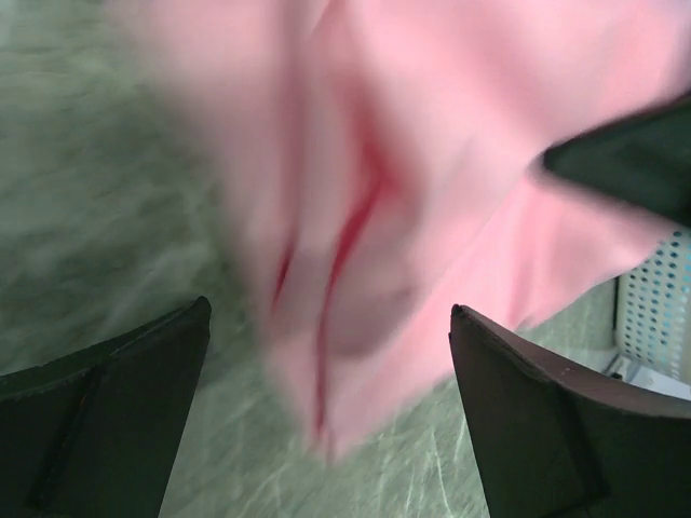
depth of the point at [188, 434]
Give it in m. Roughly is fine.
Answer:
0.16
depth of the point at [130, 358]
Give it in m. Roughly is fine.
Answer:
0.10
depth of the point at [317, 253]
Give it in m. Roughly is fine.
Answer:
0.18
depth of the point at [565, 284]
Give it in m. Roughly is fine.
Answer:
0.28
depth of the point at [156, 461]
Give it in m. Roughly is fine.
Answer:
0.11
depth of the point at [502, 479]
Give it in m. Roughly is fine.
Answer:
0.10
